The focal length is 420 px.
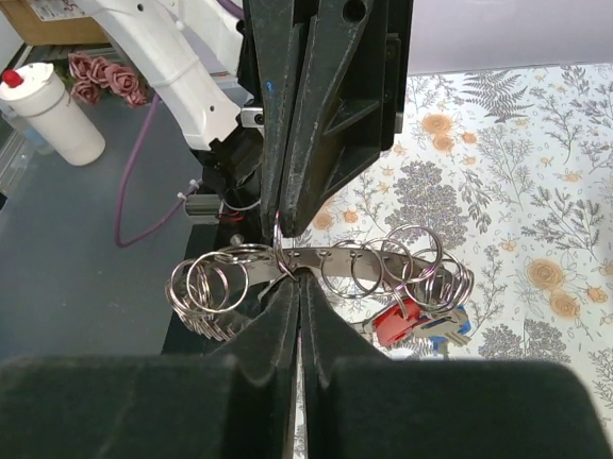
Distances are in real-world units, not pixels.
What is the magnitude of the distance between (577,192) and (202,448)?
0.632 metres

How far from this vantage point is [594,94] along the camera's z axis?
24.79 inches

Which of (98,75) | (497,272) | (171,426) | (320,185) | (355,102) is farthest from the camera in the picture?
(98,75)

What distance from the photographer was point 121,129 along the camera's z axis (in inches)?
30.86

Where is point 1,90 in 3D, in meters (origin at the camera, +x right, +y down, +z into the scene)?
(-0.467, -0.213, 0.632)

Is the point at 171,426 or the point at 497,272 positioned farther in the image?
the point at 497,272

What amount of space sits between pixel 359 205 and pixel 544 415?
0.566 meters

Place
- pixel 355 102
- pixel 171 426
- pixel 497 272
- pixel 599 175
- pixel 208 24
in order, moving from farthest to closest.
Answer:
pixel 599 175 > pixel 497 272 > pixel 208 24 > pixel 355 102 > pixel 171 426

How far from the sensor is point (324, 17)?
14.3cm

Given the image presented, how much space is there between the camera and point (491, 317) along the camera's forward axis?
0.476m

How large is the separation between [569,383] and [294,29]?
14.2 centimetres

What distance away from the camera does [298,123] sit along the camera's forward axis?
5.44 inches

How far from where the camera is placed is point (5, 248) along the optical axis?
2.206 ft

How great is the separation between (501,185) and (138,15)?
0.484 meters

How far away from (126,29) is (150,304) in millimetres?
342

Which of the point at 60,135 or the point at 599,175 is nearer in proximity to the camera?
the point at 599,175

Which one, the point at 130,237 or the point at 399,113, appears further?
the point at 130,237

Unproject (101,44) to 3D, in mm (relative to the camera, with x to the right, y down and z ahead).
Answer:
(-442, -401, 893)

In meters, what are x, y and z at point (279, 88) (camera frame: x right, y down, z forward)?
(-0.009, -0.048, 0.142)

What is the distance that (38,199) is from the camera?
0.723 m

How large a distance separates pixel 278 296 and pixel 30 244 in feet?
2.302

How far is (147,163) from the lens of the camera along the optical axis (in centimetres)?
72.0

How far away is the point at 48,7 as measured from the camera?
831 mm
